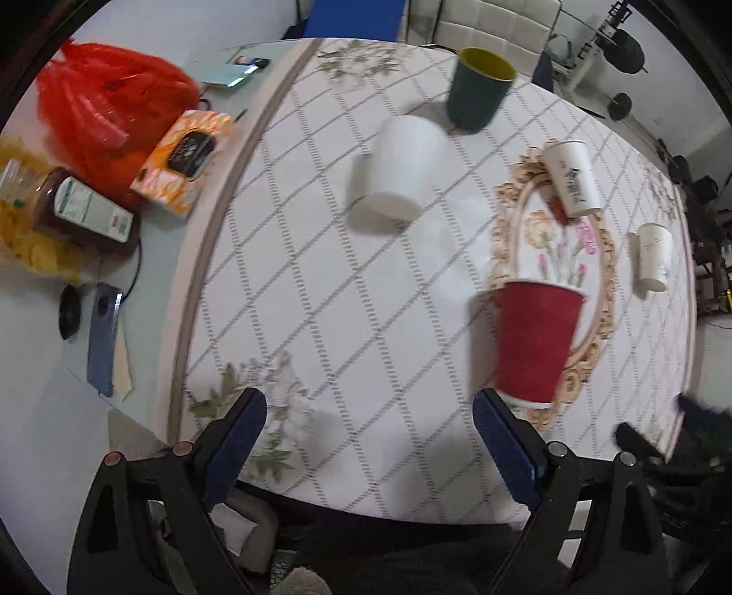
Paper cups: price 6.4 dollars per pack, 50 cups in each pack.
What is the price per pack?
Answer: 6.4 dollars
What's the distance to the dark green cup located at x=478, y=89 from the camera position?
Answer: ~0.218 m
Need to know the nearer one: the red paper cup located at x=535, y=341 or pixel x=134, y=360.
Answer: the red paper cup located at x=535, y=341
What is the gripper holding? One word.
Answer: Nothing
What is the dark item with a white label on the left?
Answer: A bottle or jar
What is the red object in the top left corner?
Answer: It is a red plastic bag.
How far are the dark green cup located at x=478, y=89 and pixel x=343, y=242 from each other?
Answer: ~0.235 m
